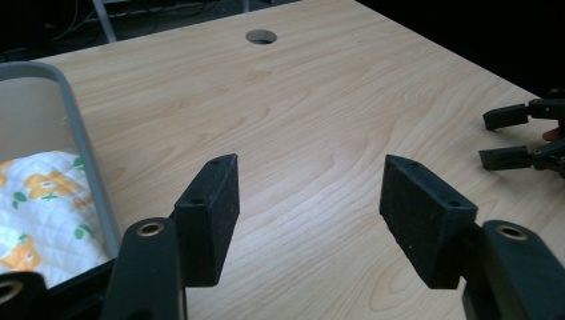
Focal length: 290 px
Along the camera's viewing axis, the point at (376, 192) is 0.272m out.
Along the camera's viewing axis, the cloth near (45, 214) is 0.184m out.
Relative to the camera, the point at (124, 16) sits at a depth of 1.758m.
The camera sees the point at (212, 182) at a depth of 0.082m.
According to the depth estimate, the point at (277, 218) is 0.249m from the camera.
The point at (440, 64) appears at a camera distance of 0.438m.
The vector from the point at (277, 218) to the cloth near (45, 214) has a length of 0.163m.
